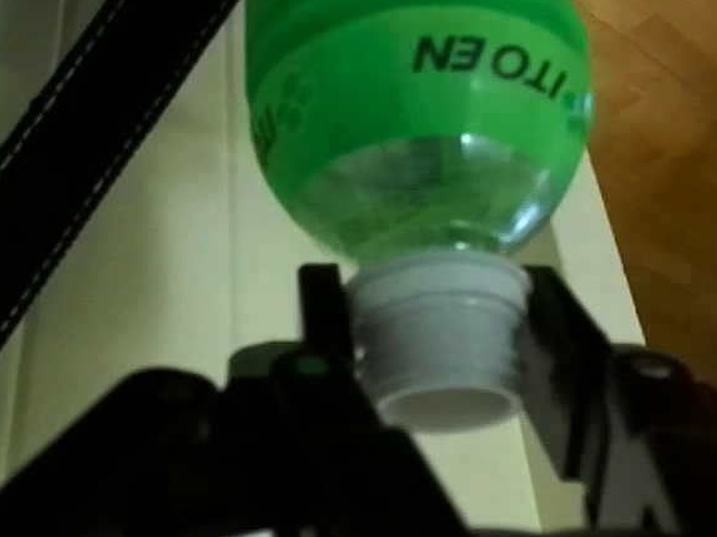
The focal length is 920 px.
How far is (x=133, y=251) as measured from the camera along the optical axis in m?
0.336

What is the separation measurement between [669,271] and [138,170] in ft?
5.718

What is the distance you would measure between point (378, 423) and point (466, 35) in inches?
2.81

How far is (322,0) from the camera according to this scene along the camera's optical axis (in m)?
0.158

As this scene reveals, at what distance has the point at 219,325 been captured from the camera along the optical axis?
35.0 cm

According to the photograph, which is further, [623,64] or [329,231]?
[623,64]

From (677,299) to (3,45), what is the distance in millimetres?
1900

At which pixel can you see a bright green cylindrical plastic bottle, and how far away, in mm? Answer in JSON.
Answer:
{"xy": [416, 10], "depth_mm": 153}

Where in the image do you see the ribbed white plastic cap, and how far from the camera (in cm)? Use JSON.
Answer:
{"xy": [438, 356], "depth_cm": 14.7}

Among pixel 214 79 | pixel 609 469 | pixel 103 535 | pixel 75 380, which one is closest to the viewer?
pixel 103 535

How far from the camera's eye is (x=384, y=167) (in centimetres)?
15.7

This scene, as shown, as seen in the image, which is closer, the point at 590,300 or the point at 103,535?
the point at 103,535

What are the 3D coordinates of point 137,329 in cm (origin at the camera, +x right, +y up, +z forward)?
(-7.8, -2.2, 32.0)

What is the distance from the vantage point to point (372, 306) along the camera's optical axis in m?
0.153

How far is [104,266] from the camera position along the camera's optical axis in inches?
12.70

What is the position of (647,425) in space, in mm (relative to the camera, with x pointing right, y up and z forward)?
(34, -19, 115)

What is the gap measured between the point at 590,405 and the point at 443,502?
0.049m

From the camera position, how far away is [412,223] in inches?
6.37

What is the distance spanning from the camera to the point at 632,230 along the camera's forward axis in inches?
71.63
